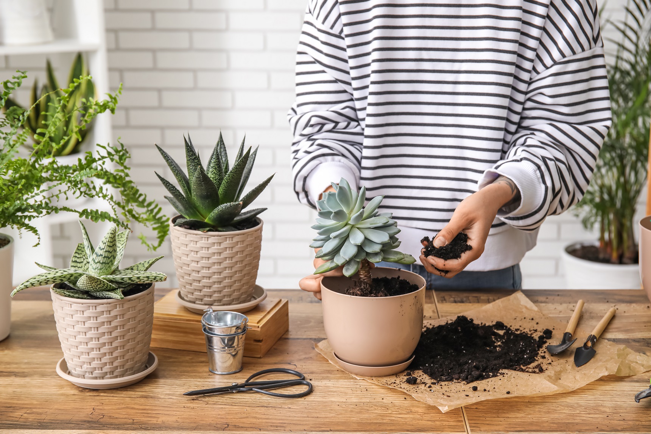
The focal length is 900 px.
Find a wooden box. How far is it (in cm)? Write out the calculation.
Position in the image: (192, 336)
Edge pixels: (153, 326), (288, 326)
Apparent size = 288 − 153 = 135 px
True size ≈ 21.2 cm
Depth = focal length × true size / apparent size = 900 × 21.2 / 135 = 141.3 cm
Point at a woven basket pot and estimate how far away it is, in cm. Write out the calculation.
Position in the image: (104, 334)
Edge pixels: (58, 336), (151, 333)
Apparent size = √((151 − 58)² + (336 − 333)²) = 93 px
True size ≈ 13.1 cm
Depth = focal length × true size / apparent size = 900 × 13.1 / 93 = 126.8 cm
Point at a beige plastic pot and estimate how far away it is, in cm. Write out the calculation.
Position in the image: (373, 320)
Edge pixels: (323, 320), (421, 322)
Apparent size = √((421 − 323)² + (322 − 320)²) = 98 px
True size ≈ 14.1 cm
Depth = focal length × true size / apparent size = 900 × 14.1 / 98 = 129.5 cm
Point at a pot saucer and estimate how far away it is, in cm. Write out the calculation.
Position in the image: (111, 381)
Edge pixels: (59, 376), (155, 368)
Apparent size = √((155 − 59)² + (376 − 368)²) = 96 px
True size ≈ 13.9 cm
Depth = focal length × true size / apparent size = 900 × 13.9 / 96 = 130.3 cm
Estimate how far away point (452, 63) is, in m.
1.71
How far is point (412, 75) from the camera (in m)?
1.73
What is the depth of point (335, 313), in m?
1.30
